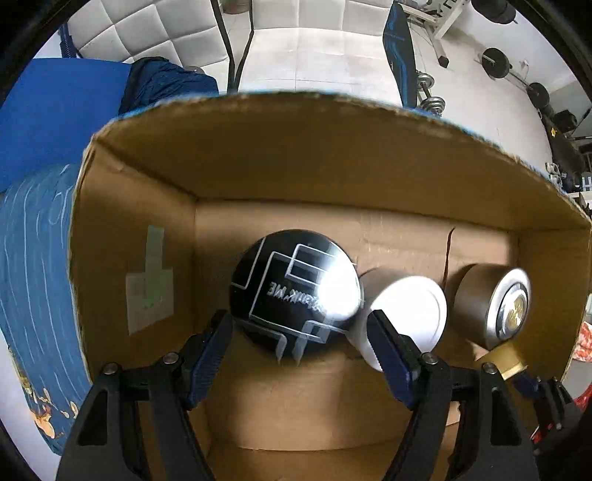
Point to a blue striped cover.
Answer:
[33, 278]

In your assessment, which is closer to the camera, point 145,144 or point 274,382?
point 145,144

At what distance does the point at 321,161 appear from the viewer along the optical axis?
0.280ft

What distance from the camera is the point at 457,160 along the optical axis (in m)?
0.064

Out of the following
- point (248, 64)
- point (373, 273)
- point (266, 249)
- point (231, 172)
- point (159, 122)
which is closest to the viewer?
point (159, 122)

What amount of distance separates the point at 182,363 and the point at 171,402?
0.019 meters

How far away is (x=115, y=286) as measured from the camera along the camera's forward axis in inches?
2.87

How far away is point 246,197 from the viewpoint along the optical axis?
0.142 m

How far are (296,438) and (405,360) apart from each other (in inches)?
6.68

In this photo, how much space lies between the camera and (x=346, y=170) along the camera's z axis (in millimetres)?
93

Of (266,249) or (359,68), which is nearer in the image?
(266,249)

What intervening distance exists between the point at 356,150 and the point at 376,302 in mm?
81

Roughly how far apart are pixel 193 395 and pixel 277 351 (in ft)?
0.238

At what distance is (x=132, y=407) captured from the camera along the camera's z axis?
5.1cm

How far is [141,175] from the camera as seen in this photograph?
83 mm

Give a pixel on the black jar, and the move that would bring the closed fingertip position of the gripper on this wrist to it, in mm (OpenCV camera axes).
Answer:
[296,292], offset (0, -12, -8)

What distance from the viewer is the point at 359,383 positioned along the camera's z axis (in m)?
0.159

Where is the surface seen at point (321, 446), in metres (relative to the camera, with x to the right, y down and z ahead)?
(0.024, 0.193, 0.162)

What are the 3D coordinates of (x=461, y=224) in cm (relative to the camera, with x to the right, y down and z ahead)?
(13.8, -2.2, 15.4)
